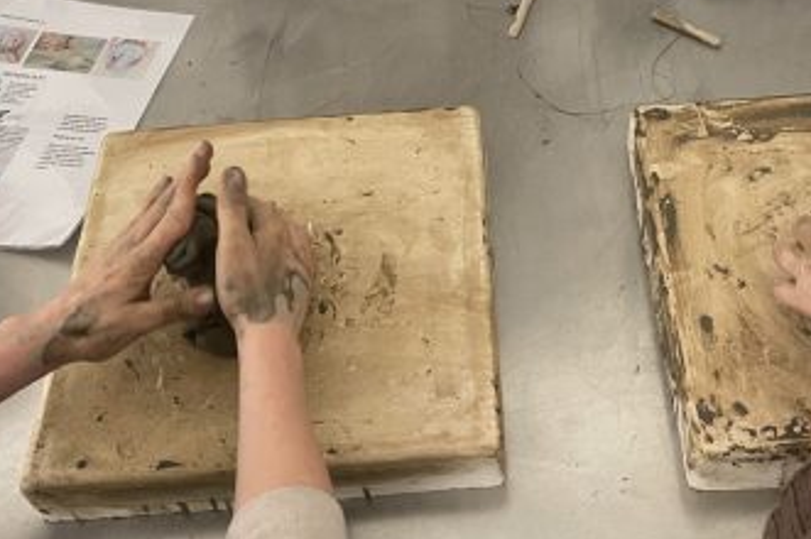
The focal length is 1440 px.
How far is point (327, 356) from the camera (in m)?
1.130
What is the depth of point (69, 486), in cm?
107.6
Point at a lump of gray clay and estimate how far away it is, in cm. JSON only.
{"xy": [202, 273], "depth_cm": 113.9}
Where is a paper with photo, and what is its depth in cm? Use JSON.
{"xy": [33, 113], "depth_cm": 136.0}
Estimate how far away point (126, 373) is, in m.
1.132
